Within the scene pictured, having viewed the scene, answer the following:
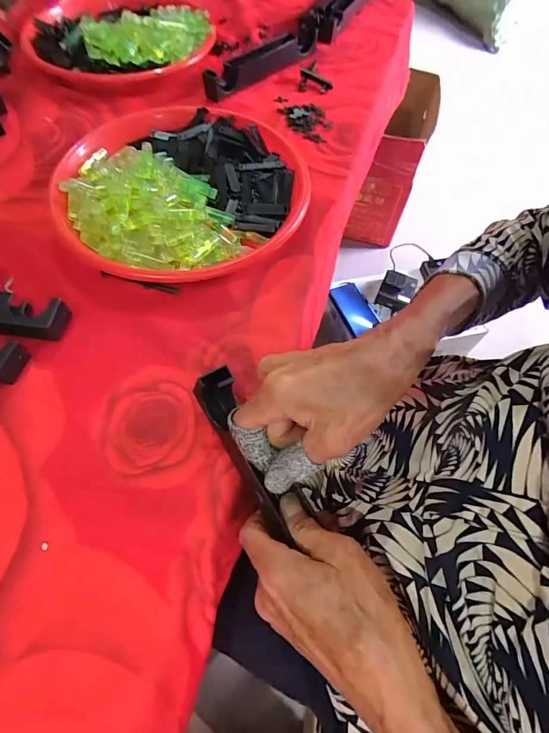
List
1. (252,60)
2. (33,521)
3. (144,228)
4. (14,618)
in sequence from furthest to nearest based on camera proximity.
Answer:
1. (252,60)
2. (144,228)
3. (33,521)
4. (14,618)

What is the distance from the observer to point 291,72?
0.539m

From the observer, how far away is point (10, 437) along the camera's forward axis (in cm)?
29.7

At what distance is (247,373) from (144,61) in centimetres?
45.3

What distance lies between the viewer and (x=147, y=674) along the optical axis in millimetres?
240

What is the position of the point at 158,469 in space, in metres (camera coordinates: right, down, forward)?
(-0.085, 0.075, 0.288)

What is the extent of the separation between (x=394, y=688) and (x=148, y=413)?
0.749 feet

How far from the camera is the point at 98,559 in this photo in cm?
26.3

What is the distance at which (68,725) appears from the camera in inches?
8.77

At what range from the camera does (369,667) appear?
7.69 inches

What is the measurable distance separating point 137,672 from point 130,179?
0.394 metres

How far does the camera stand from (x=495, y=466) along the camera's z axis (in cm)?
24.5

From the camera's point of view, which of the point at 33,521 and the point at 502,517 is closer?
the point at 502,517

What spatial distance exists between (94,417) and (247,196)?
0.862ft

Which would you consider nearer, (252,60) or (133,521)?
(133,521)

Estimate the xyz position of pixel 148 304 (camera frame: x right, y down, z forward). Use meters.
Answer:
(-0.112, -0.055, 0.349)

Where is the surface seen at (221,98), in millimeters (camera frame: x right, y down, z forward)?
(-67, -341, 501)

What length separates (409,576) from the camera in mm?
249

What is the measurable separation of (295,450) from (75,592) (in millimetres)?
171

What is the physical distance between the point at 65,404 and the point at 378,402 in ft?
0.784

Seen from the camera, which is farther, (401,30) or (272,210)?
(401,30)

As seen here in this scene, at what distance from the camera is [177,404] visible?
0.312m

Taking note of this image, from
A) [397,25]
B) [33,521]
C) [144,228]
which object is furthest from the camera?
[397,25]
